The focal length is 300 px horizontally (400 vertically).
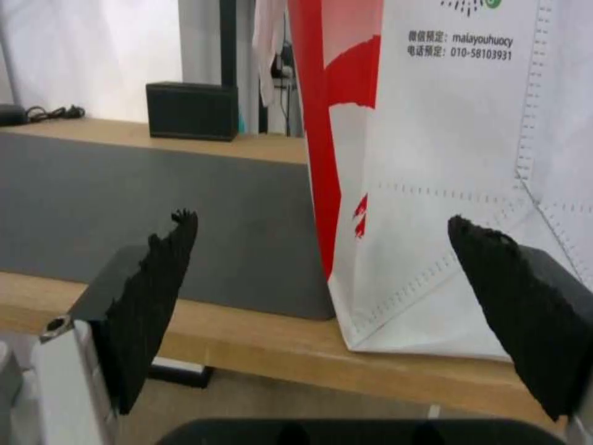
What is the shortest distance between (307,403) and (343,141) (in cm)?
111.1

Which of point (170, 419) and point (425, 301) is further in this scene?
point (170, 419)

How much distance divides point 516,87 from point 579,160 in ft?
0.165

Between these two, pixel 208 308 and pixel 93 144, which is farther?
pixel 93 144

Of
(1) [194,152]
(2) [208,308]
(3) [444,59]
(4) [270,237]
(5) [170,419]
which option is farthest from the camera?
(5) [170,419]

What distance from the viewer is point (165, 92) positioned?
2.307 feet

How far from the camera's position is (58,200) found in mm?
403

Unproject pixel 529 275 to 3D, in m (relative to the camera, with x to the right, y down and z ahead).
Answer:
(0.066, 0.012, 0.085)

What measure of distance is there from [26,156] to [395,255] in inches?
26.50

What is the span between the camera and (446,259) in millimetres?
190

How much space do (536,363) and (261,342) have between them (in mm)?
161

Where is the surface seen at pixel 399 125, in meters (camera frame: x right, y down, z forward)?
(0.062, -0.044, 0.183)

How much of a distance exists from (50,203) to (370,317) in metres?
0.429

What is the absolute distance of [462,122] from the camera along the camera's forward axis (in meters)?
0.177

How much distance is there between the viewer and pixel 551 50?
0.541ft

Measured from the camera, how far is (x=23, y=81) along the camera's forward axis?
89.1cm

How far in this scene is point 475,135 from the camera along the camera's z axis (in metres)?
0.178

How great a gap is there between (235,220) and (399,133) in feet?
0.766

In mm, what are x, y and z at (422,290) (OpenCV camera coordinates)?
(80, 33, 193)

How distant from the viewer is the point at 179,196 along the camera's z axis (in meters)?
0.426

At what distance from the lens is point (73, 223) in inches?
13.91

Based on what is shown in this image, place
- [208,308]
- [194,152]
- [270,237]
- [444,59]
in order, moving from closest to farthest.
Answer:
[444,59] < [208,308] < [270,237] < [194,152]
